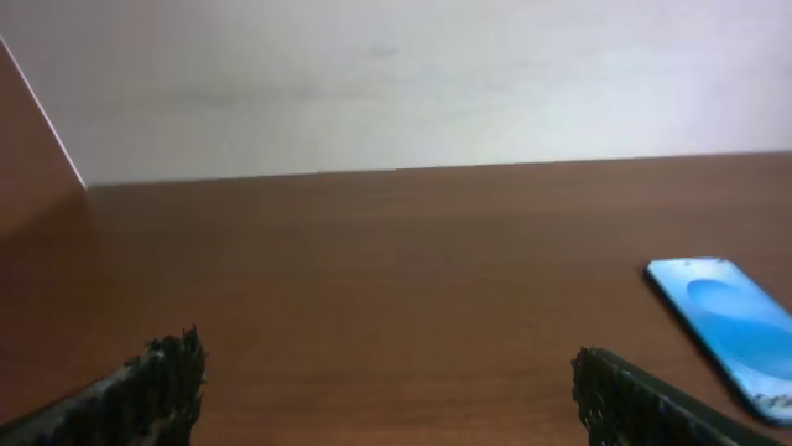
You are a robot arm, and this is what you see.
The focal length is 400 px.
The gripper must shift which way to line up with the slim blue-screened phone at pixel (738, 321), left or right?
Right
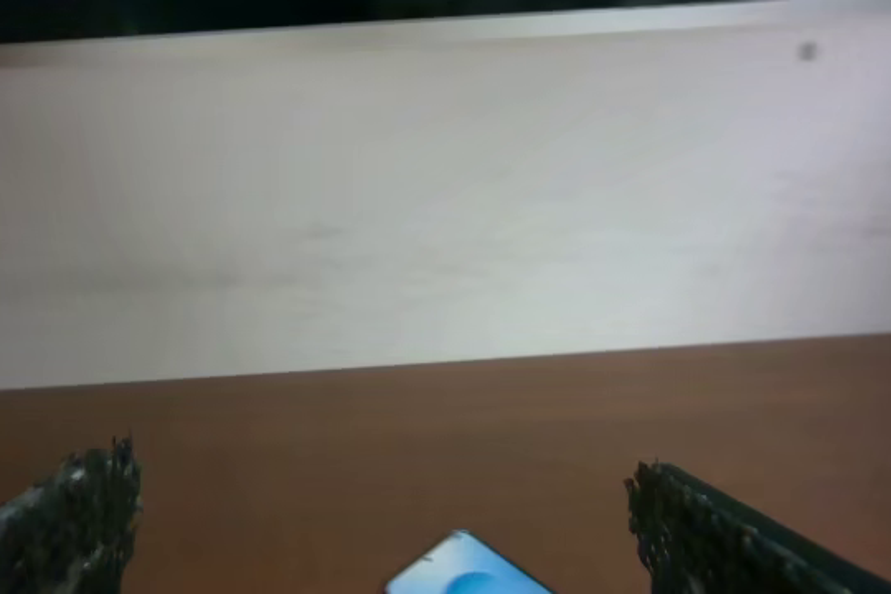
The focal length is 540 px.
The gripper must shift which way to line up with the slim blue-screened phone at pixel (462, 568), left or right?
Right
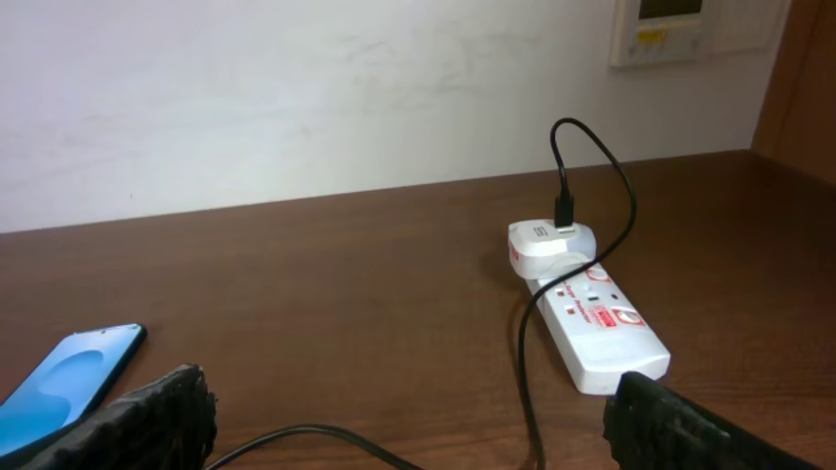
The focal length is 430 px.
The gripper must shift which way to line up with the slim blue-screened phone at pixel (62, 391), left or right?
Left
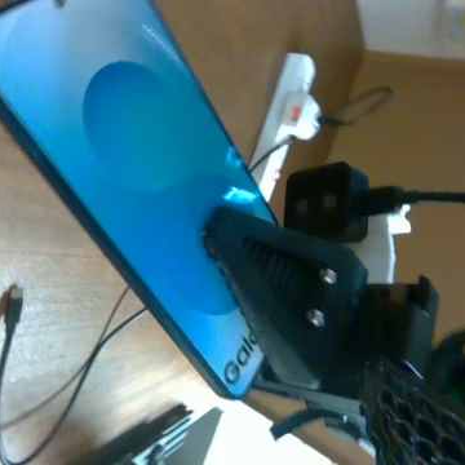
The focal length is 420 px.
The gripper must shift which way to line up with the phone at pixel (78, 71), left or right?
Left
